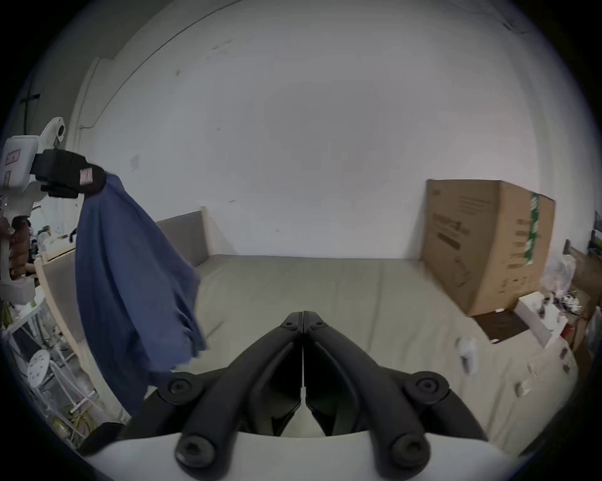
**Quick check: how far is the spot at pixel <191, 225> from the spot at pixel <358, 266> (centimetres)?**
111.8

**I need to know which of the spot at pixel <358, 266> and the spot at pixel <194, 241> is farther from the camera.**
spot at pixel <194, 241>

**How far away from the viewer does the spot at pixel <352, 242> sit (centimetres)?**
107.2

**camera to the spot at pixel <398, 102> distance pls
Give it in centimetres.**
74.0

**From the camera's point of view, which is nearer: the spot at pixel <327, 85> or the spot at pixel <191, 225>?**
spot at pixel <327, 85>

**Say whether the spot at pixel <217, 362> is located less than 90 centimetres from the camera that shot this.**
yes

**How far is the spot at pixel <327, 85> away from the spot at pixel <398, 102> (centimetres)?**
43.6

